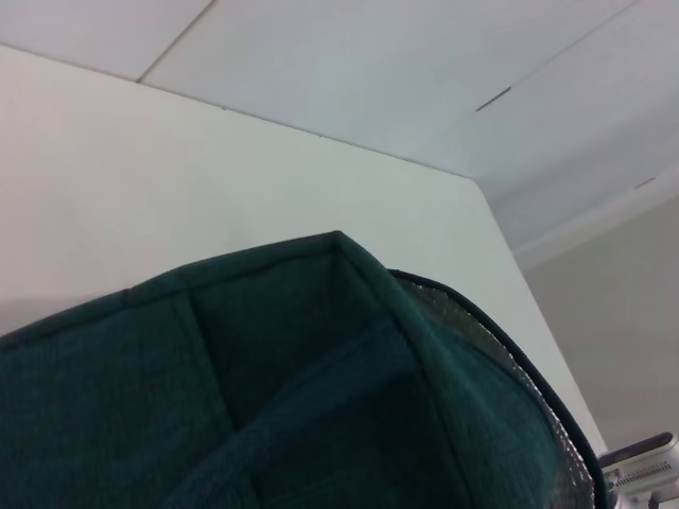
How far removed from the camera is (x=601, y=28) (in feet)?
2.10

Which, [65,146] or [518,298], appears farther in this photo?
[518,298]

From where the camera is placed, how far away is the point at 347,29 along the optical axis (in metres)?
0.50

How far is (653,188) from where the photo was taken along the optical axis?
1316mm

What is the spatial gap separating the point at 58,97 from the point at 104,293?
133mm

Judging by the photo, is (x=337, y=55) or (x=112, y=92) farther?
(x=337, y=55)

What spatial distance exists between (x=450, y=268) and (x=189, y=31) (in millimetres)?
423

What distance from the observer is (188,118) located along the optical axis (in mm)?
500

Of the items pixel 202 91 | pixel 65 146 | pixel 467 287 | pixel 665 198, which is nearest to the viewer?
pixel 65 146

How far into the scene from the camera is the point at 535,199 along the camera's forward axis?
112.4 cm

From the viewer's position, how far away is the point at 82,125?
414mm

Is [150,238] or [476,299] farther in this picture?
[476,299]

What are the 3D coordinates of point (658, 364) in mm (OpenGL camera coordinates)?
(759, -249, -1522)

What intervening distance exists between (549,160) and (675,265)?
2.312ft

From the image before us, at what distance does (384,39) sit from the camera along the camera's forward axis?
1.738 ft

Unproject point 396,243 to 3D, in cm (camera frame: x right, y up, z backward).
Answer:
(6.7, 1.5, -67.7)

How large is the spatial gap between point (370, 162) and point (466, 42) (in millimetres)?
175

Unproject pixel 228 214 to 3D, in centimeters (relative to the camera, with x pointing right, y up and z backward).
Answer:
(-7.9, 3.3, -48.9)

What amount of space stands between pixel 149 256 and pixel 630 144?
2.830 ft

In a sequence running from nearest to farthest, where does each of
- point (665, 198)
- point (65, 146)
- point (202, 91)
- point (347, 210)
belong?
point (65, 146)
point (202, 91)
point (347, 210)
point (665, 198)

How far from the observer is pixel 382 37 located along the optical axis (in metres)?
0.53

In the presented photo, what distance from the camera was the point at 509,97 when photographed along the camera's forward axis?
71.7 cm

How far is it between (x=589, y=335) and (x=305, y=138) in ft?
3.96
